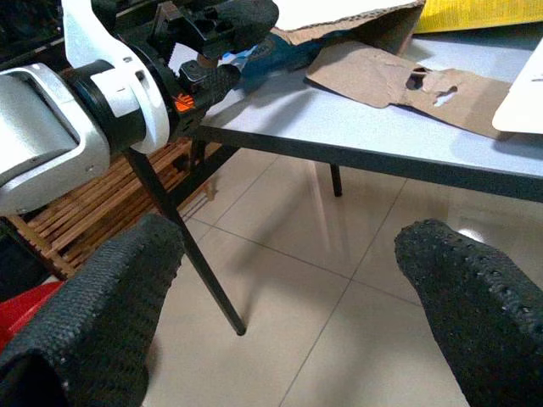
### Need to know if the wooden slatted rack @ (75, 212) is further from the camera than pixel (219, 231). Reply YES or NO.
NO

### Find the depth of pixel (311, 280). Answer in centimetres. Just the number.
93.6

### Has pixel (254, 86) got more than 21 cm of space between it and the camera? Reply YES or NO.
YES

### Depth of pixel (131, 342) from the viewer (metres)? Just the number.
0.069

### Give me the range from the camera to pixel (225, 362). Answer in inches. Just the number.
33.0

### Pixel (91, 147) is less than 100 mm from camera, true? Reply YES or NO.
NO

